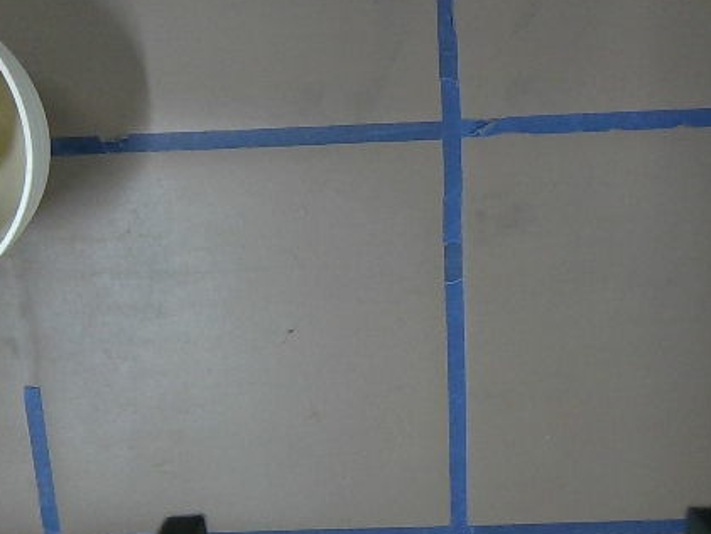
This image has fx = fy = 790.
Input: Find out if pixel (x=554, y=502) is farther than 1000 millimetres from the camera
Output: No
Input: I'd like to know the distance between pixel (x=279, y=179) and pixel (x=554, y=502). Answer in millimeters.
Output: About 248 millimetres
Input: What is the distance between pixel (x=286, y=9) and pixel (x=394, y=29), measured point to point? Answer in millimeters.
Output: About 57 millimetres
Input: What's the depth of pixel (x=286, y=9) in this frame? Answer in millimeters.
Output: About 405 millimetres
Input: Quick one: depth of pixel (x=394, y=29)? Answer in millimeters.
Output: About 405 millimetres
